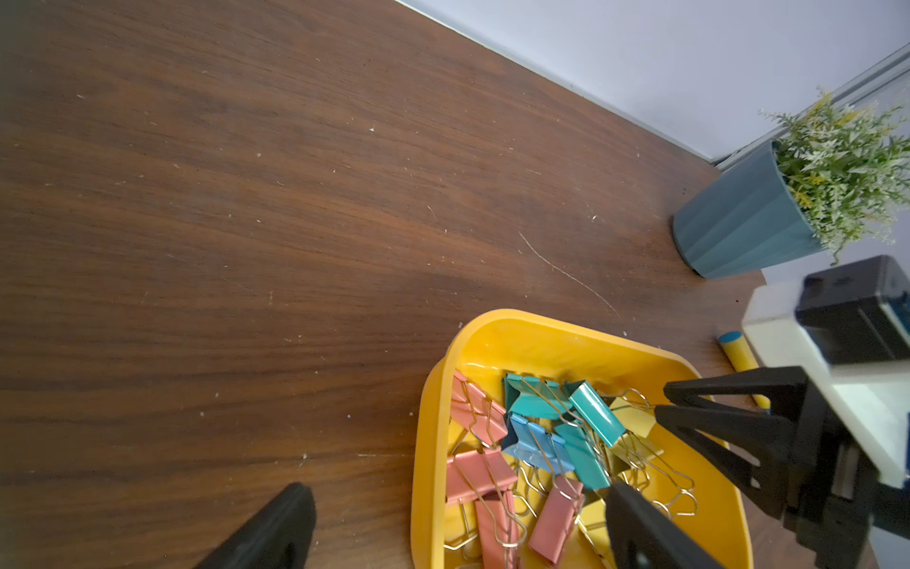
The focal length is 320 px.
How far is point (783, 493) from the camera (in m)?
0.17
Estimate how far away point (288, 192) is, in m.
0.22
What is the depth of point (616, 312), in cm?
34.5
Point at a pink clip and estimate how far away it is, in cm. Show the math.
Position in the image: (478, 413)
Endpoints: (462, 426), (487, 394)
Size in pixels = √((487 - 462)² + (426 - 394)²) = 41 px
True size ≈ 2.7 cm
Distance from the camera = focal length × true size / size in pixels = 320 × 2.7 / 41 = 21.1 cm
